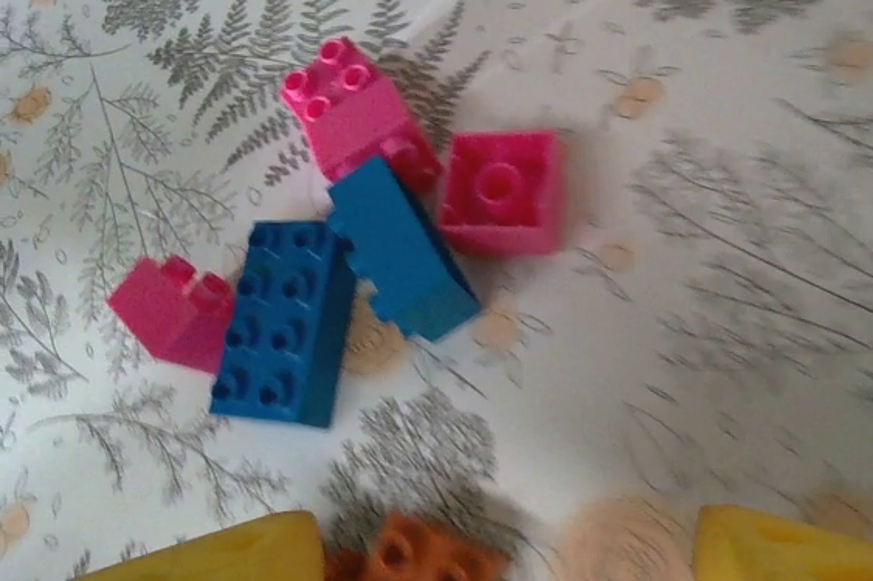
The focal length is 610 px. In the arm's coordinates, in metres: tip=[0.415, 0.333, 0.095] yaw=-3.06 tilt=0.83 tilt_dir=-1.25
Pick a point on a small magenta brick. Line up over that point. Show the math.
Small magenta brick: at (501, 208)
Going straight down, the gripper lands at: (578, 534)
Error right in the picture ≈ -0.013 m
Error up in the picture ≈ 0.087 m
Picture right, in the arm's axes = (cos(yaw), sin(yaw)) = (cos(-3.06), sin(-3.06)) = (-0.997, -0.082)
Picture up, in the arm's axes = (-sin(yaw), cos(yaw)) = (0.082, -0.997)
Move = error right × picture right + error up × picture up = -0.013 × (-0.997, -0.082) + 0.087 × (0.082, -0.997) = (0.020, -0.086) m
Target = tip + move = (0.415, 0.333) + (0.020, -0.086) = (0.435, 0.247) m
Distance to move = √(0.020² + (-0.086)²) = 0.088 m
Lined up already (within 0.02 m)? 0.088 ≥ 0.02, so no
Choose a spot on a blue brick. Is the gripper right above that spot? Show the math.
Blue brick: at (284, 343)
Going straight down, the gripper lands at: (578, 534)
Error right in the picture ≈ -0.082 m
Error up in the picture ≈ 0.055 m
Picture right, in the arm's axes = (cos(yaw), sin(yaw)) = (cos(-3.06), sin(-3.06)) = (-0.997, -0.082)
Picture up, in the arm's axes = (-sin(yaw), cos(yaw)) = (0.082, -0.997)
Move = error right × picture right + error up × picture up = -0.082 × (-0.997, -0.082) + 0.055 × (0.082, -0.997) = (0.086, -0.048) m
Target = tip + move = (0.415, 0.333) + (0.086, -0.048) = (0.501, 0.285) m
Distance to move = √(0.086² + (-0.048)²) = 0.098 m
Lined up (within 0.02 m)? 0.098 ≥ 0.02, so no
